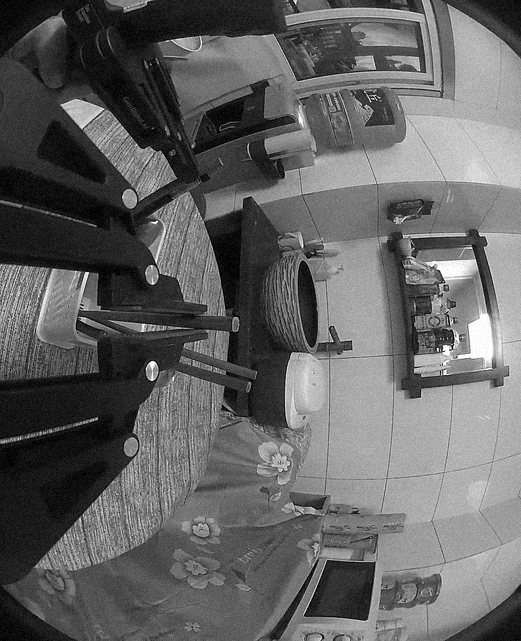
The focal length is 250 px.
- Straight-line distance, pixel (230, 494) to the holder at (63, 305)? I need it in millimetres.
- 688 mm
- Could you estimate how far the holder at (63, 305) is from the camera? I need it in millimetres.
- 166 mm
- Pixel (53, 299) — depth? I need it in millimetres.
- 193 mm
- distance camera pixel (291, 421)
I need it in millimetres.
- 648 mm
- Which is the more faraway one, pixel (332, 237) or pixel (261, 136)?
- Pixel (332, 237)
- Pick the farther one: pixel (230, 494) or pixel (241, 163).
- Pixel (241, 163)
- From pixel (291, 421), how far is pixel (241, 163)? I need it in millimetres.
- 959 mm
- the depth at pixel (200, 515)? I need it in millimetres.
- 611 mm
